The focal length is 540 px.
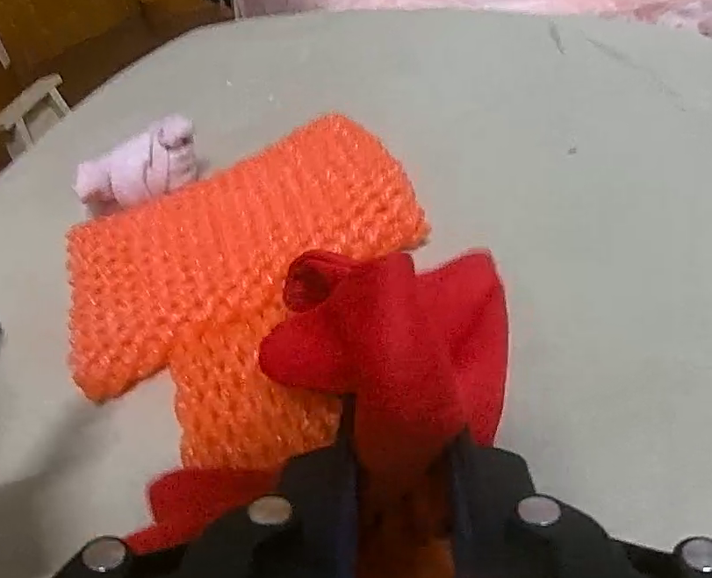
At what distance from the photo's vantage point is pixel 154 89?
1.310 ft

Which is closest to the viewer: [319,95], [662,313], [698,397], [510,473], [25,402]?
[510,473]

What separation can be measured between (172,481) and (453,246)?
12.5 centimetres

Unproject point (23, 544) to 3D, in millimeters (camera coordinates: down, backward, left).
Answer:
(89, -148, 120)

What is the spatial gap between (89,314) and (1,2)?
3.75 metres

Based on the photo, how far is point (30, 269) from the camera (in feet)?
0.86

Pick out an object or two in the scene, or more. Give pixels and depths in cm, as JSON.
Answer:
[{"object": "crumpled red cloth", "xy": [402, 346], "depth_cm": 10.1}]

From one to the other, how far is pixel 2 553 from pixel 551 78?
13.30 inches

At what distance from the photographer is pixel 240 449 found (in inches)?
5.82

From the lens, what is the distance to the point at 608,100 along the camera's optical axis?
0.788ft

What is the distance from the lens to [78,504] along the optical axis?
0.16 meters

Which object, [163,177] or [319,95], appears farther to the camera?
[319,95]

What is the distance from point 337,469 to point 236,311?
10.0 cm

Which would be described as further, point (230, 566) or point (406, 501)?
point (406, 501)

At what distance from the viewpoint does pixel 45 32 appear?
2.82m

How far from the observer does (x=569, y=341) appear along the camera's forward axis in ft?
0.51

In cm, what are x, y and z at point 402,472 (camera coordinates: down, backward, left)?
(3.5, -9.8, -0.8)

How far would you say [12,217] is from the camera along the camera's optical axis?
0.32 meters
